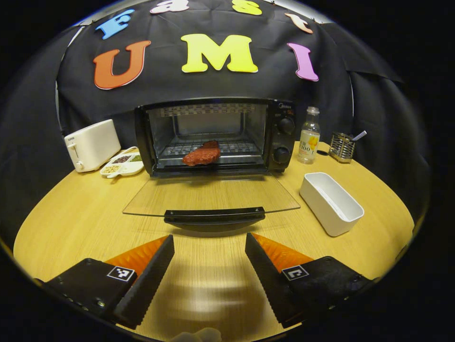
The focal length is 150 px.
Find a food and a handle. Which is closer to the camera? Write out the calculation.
Food: pixel (202, 155), depth: about 28.9 cm
Handle: pixel (213, 217), depth: about 18.2 cm
Depths: 18.2 < 28.9
Answer: handle
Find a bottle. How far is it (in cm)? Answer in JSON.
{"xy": [309, 135], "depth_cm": 32.7}
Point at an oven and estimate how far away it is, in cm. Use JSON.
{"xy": [213, 135], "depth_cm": 46.8}
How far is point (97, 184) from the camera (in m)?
0.330
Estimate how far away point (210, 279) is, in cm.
13.7
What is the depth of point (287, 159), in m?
0.293
